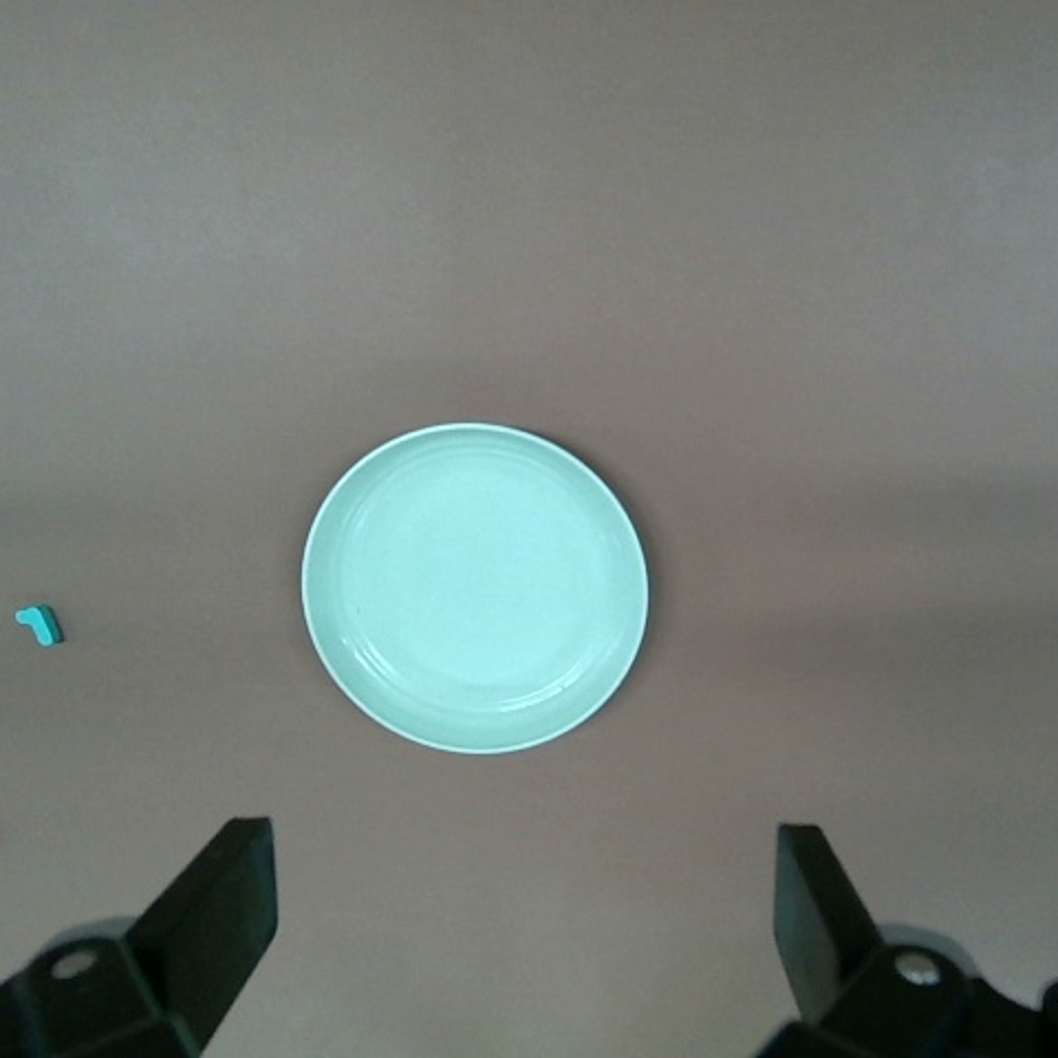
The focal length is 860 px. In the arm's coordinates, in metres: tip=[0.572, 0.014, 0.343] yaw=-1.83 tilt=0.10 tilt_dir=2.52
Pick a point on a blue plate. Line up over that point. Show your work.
Blue plate: at (474, 583)
Spot straight below the gripper: (585, 513)
Offset right in the image ≈ -0.067 m
Offset up in the image ≈ -0.043 m
Image right, in the arm's axes = (cos(yaw), sin(yaw)) = (cos(-1.83), sin(-1.83)) = (-0.256, -0.967)
Image up, in the arm's axes = (-sin(yaw), cos(yaw)) = (0.967, -0.256)
Move = offset right × image right + offset up × image up = -0.067 × (-0.256, -0.967) + (-0.043) × (0.967, -0.256) = (-0.024, 0.076) m
Goal = tip + move = (0.572, 0.014) + (-0.024, 0.076) = (0.548, 0.090) m
Distance to move = √((-0.024)² + 0.076²) = 0.080 m
Lined up to begin with (within 0.02 m)? 0.080 ≥ 0.02, so no
